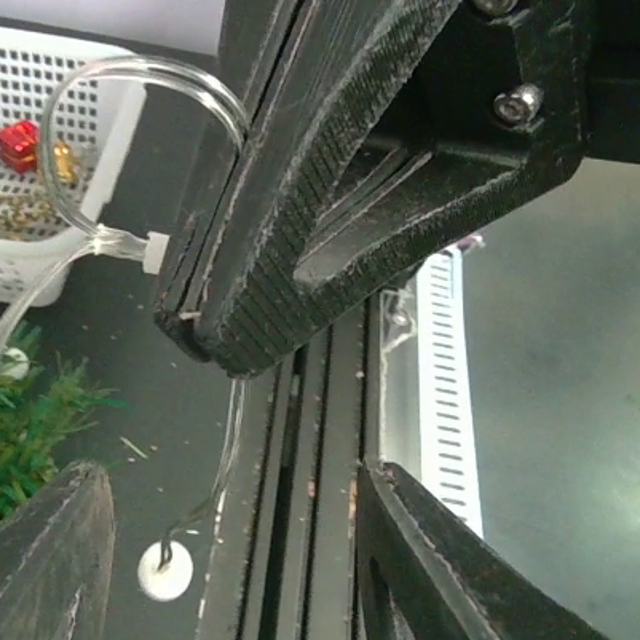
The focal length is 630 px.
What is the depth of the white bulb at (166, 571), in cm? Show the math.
Actual span ≈ 3.2 cm
Edge pixels: (138, 571), (192, 571)
Apparent span = 192 - 138 = 54 px
Distance from the camera = focal length * actual span / apparent span = 630 * 3.2 / 54 = 37.3 cm
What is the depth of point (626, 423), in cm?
48.3
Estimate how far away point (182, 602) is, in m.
0.363
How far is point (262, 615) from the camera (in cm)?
36.6
